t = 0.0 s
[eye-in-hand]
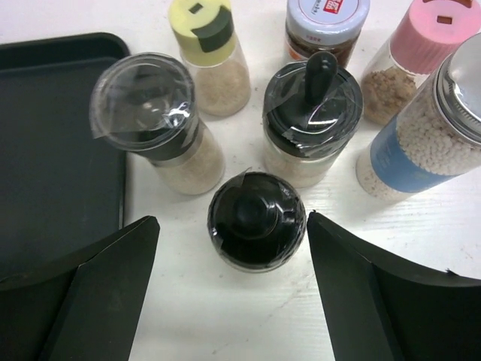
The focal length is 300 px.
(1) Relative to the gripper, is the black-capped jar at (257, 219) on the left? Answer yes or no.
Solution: No.
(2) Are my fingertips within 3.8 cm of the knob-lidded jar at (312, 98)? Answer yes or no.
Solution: No.
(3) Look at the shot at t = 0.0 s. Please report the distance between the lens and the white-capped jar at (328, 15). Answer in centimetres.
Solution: 21.6 cm.
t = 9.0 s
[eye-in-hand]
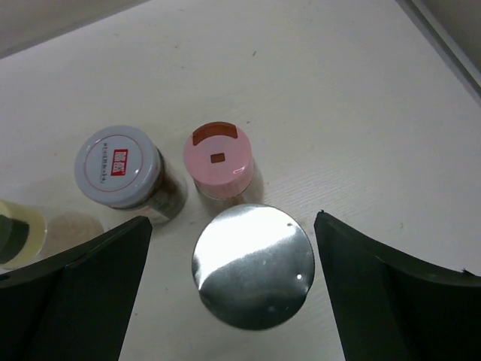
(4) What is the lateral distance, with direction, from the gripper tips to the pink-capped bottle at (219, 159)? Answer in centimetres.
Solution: Left 1.0 cm.
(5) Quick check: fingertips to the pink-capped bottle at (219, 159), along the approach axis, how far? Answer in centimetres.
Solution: 5.8 cm.
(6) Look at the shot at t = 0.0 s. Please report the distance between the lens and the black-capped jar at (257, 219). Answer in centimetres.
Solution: 14.8 cm.
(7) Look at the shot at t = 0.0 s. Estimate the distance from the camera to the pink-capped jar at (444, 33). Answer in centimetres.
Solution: 19.1 cm.
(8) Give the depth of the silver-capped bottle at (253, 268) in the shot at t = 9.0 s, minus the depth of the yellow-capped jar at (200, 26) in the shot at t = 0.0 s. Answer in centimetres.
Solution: -7.4 cm.
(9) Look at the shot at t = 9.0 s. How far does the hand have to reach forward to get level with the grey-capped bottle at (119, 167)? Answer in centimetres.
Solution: 6.6 cm.
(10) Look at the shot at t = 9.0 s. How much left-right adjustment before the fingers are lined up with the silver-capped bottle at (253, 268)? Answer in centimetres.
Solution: Right 1.0 cm.
